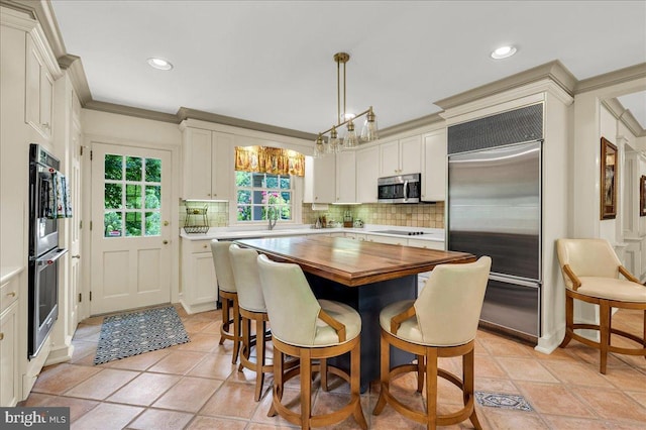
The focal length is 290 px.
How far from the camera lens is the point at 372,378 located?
2.03 meters

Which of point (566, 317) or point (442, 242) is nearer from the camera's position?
point (566, 317)

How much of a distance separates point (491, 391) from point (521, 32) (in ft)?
8.24

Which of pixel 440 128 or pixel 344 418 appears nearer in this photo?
pixel 344 418

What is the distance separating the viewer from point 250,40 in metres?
2.16

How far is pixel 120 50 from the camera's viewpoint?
2307mm

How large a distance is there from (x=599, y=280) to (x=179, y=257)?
4.58m

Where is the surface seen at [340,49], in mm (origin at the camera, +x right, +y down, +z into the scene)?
(137, -1280, 2262)

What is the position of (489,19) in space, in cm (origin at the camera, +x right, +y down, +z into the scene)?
(108, -128, 190)

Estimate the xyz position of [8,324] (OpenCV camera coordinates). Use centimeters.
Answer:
(-174, 61, 162)

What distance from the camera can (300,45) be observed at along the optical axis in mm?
2211

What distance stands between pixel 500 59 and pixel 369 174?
261 cm

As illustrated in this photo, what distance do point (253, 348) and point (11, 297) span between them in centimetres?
169

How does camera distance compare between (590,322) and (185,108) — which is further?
(185,108)

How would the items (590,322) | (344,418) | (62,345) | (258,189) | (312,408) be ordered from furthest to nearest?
(258,189) → (590,322) → (62,345) → (312,408) → (344,418)

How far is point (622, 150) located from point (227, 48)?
4.38m

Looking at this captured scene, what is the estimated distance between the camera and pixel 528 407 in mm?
1866

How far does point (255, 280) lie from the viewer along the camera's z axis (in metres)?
1.96

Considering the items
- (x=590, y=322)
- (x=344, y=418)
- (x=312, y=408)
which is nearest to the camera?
(x=344, y=418)

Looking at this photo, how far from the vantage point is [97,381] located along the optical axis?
213 centimetres

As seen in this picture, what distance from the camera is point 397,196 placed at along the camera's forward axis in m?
4.28

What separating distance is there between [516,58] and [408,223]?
8.71 ft

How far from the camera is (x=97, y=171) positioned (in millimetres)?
3449
